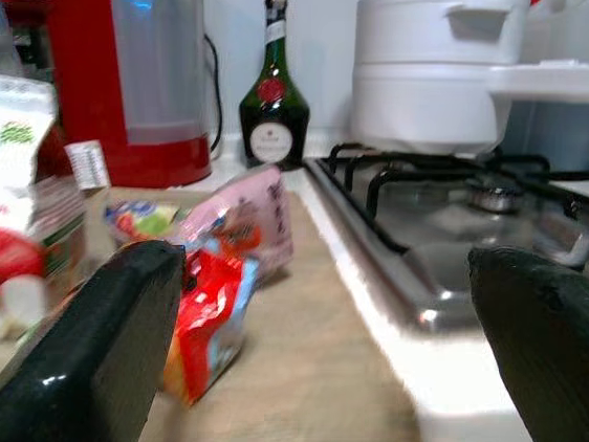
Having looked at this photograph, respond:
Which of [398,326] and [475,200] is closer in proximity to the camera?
[398,326]

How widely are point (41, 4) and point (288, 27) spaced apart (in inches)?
13.37

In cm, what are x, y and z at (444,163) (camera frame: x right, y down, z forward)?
(16.8, -6.4, 47.2)

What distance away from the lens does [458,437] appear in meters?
0.160

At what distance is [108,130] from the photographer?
448mm

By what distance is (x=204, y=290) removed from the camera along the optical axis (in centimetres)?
15.6

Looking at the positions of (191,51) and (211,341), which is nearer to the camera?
(211,341)

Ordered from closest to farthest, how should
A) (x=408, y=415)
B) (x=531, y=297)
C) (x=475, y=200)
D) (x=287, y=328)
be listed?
(x=531, y=297) → (x=408, y=415) → (x=287, y=328) → (x=475, y=200)

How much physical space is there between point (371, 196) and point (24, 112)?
0.257 m

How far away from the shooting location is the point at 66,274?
0.667ft

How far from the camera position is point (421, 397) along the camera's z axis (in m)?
0.169

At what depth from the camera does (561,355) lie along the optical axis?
6.9 cm

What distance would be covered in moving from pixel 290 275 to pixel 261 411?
11.6cm

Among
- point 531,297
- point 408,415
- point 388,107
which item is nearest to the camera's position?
point 531,297

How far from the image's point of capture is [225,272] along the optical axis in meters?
0.160

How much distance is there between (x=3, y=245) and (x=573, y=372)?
19.9 cm

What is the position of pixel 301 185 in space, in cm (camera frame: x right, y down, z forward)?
(0.8, -4.2, 51.1)

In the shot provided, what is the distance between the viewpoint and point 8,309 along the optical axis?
0.598ft

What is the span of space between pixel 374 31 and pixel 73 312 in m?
0.477

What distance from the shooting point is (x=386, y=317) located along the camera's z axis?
21.9cm

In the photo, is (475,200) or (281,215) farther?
(475,200)

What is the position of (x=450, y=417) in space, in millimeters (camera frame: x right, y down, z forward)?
(59, 75, 163)
